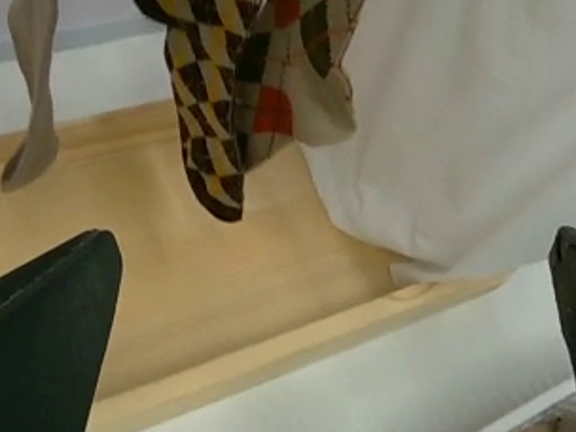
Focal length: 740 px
Say the depth of the white garment located at (522, 97).
a) 163.2 centimeters
b) 47.6 centimeters
c) 88.2 centimeters

b

What is the distance between the camera and the spot at (366, 158)?
a) 13.6 centimeters
b) 61.6 centimeters
c) 29.0 centimeters

b

Depth of the spot at (302, 366) from the viewer?
a) 57.7 centimeters
b) 106.0 centimeters

a

Length of the straight line joining the white garment located at (522, 97) and the spot at (300, 345)?
a) 23.1 centimeters
b) 43.2 centimeters

a

What is the true 3D distance from the spot at (198, 389) to the spot at (302, 366)?
a) 32.5 centimeters
b) 17.9 centimeters
c) 5.5 centimeters
d) 9.9 centimeters

d

how far away is the spot at (198, 389) from the camera in this shot
a) 184.9 centimeters
b) 50.7 centimeters
c) 96.9 centimeters
d) 26.6 centimeters

b

Kindly provide the distance between the spot at (366, 158) and the spot at (495, 74).
a) 21.4 centimeters
b) 15.2 centimeters

b

